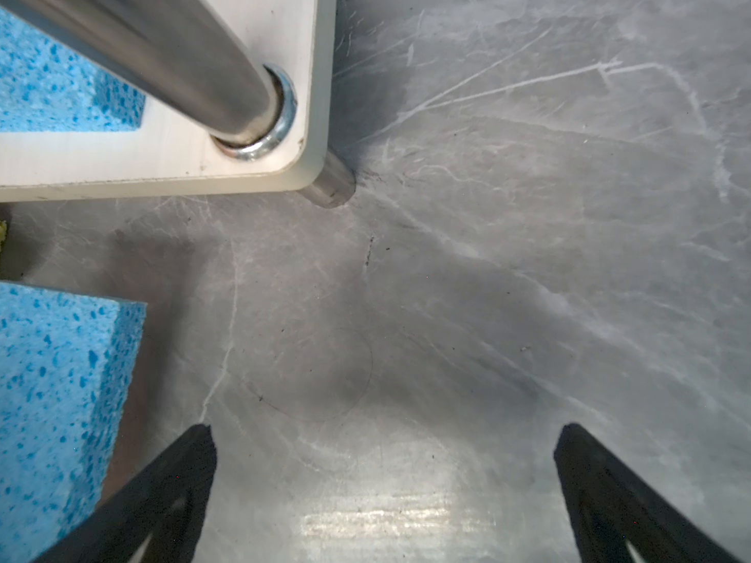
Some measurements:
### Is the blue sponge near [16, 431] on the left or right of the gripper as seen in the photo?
left

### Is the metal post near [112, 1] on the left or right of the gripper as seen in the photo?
left

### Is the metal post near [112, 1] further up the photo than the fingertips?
yes

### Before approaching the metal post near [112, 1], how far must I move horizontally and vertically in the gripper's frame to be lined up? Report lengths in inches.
left: 1.9 in, up: 3.8 in

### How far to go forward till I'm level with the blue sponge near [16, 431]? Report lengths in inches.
1.0 in

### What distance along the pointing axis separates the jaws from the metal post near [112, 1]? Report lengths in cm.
1.2 cm

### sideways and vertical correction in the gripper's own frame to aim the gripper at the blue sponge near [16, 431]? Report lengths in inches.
left: 5.4 in, down: 1.1 in

